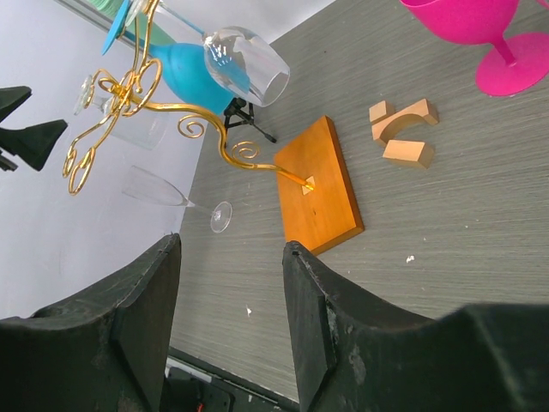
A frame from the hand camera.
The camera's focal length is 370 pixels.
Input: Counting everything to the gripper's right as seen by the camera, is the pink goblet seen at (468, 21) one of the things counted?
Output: Yes.
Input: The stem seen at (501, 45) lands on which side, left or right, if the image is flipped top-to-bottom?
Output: Right.
